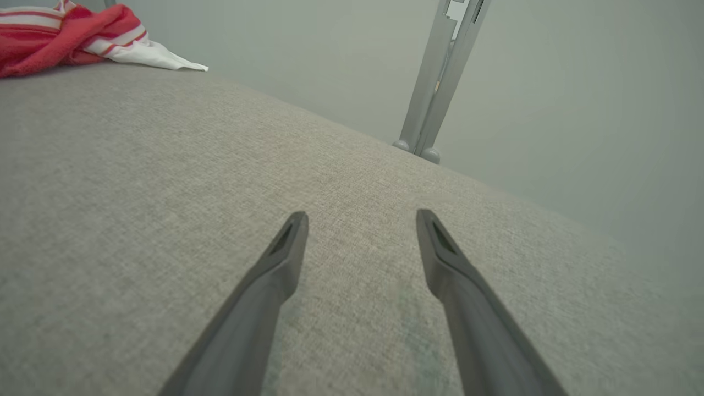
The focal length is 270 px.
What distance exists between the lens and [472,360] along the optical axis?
0.200 ft

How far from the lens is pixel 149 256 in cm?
10.9

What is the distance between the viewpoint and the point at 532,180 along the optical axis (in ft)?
1.643

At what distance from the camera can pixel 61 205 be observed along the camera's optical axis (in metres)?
0.121

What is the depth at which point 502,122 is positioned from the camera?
0.482 m

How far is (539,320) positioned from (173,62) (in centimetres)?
41.6

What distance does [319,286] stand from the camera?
0.368 feet

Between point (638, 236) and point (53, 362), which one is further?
point (638, 236)

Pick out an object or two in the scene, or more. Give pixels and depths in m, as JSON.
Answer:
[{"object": "garment", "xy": [66, 38], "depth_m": 0.241}, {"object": "grey metal stand", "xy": [434, 93], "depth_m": 0.513}]

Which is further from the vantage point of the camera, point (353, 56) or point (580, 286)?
point (353, 56)

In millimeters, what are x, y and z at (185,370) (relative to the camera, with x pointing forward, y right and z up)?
(53, -33, -35)

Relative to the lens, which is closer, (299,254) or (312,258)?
(299,254)

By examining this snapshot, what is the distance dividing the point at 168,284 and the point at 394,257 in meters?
0.096

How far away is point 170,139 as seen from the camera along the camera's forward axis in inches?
7.08

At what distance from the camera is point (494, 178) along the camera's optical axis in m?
0.534

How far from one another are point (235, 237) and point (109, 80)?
246mm

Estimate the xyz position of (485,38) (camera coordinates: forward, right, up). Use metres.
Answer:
(0.437, 0.220, 0.259)

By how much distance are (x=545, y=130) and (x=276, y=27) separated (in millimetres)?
577
